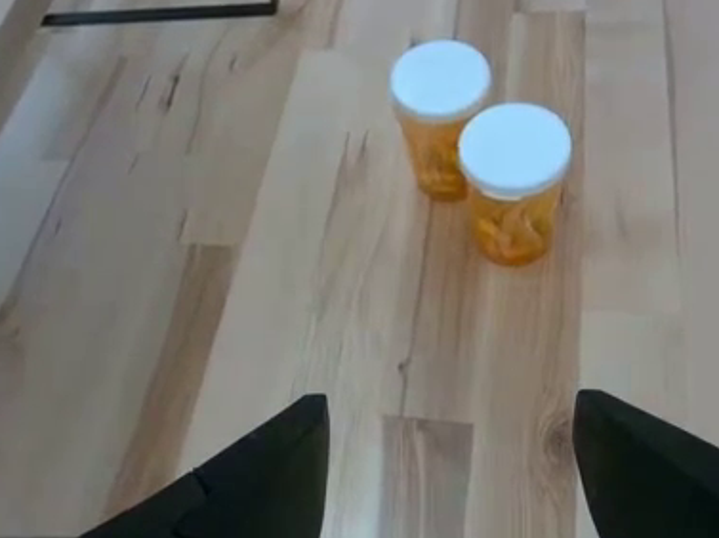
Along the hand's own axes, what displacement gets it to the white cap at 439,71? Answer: Right 1.0 cm, up 6.4 cm, forward 20.0 cm
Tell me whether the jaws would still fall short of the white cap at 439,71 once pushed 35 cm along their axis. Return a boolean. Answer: False
